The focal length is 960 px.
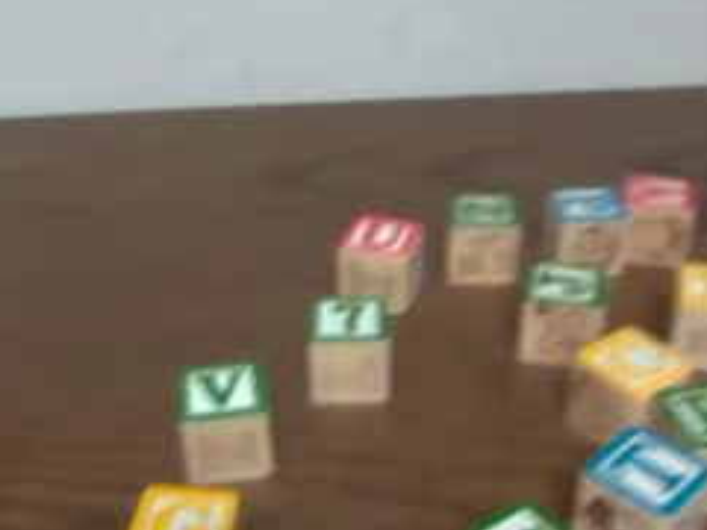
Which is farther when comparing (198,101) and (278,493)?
(198,101)

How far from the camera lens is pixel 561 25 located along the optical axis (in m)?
0.600

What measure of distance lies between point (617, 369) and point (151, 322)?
7.74 inches

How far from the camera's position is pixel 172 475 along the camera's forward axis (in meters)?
0.337

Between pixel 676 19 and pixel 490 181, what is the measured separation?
178 millimetres

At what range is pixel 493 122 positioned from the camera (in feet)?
1.913

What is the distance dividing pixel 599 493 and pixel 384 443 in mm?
85

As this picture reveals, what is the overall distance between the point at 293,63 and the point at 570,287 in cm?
28.7

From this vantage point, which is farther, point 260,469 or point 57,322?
point 57,322

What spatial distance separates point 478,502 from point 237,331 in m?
0.136

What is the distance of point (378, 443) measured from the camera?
0.352 metres

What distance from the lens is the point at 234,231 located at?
48.3 cm

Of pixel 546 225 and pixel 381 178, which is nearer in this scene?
pixel 546 225

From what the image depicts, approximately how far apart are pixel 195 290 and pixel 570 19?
0.302 meters

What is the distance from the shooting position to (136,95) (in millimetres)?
610

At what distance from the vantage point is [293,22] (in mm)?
590

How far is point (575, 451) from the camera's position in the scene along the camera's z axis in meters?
0.347

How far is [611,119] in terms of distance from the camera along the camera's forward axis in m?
0.582

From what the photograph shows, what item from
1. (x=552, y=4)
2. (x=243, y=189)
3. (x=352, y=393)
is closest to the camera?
(x=352, y=393)

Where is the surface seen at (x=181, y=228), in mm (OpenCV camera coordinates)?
(-89, -19, 487)

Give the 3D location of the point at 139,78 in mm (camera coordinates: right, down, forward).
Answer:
(-137, -118, 603)

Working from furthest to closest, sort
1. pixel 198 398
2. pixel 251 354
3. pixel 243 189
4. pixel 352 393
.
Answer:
pixel 243 189
pixel 251 354
pixel 352 393
pixel 198 398

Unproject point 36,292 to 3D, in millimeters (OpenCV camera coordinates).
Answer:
(-150, 13, 440)
